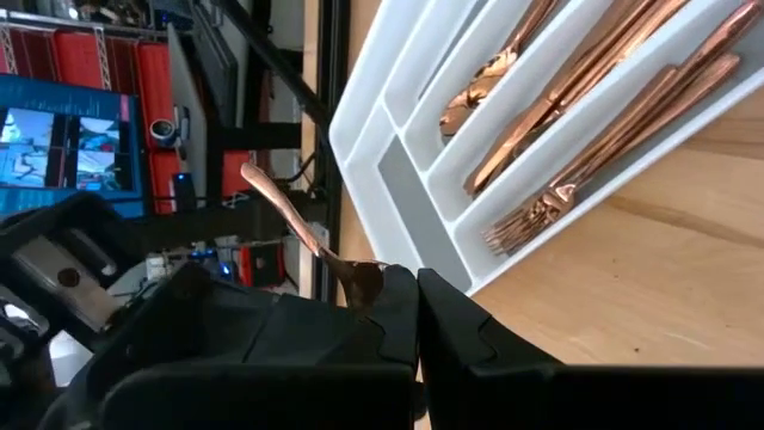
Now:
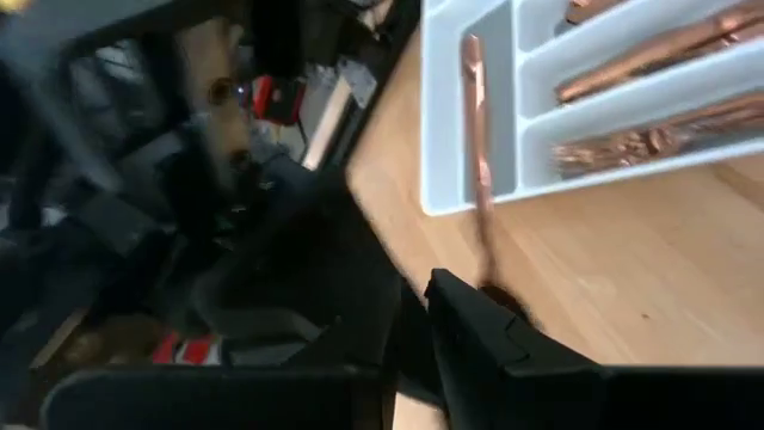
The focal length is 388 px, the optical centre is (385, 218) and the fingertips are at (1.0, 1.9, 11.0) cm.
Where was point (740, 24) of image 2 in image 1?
[561, 93]
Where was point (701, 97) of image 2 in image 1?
[566, 154]
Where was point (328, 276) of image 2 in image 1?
out of view
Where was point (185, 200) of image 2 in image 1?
out of view
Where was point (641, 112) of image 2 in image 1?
[534, 180]
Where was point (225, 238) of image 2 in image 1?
out of view
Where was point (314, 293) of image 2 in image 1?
out of view
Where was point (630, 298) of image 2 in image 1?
[617, 336]
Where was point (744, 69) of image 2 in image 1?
[582, 124]
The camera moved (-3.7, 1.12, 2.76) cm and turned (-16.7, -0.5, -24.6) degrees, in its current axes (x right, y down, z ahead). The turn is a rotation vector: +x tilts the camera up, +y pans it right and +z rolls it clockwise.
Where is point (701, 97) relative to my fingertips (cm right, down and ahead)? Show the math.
In image 1: (566, 154)
Lens distortion: small
With the camera's turn undone = (566, 154) rotated by (16.7, 0.5, 24.6) degrees = (618, 124)
Disparity in x = 618 - 701 = -83 px
Pixels from centre = 618 - 385 = 233 px
Depth = (focal length * move right - pixels from centre * move ahead) / disparity = (388 * (-3.7) - 233 * 2.76) / (-83) = (-1435.6 - 643.08) / (-83) = -2078.68 / (-83) = 25.0 cm
Right of the camera: about 20.7 cm
Down from the camera: about -8.0 cm
From the fingertips = (right, down, depth) - fingertips = (20.7, -8.0, 25.0) - (1.0, 1.9, 11.0) = (19.7, -9.9, 14.0) cm
Is that point where the fingertips would close? no
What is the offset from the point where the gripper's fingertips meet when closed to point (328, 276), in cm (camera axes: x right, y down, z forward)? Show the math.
In image 1: out of view, so can't triangulate
Depth by eye: about 11.8 cm
Right of the camera = (x - centre x) * depth / focal length = (328 - 385) * 11.8 / 388 = -1.7 cm
Down from the camera = (y - centre y) * depth / focal length = (276 - 218) * 11.8 / 388 = 1.8 cm
From the fingertips = (right, down, depth) - fingertips = (-1.7, 1.8, 11.8) - (1.0, 1.9, 11.0) = (-2.7, -0.1, 0.8) cm
Is that point where the fingertips would close? maybe
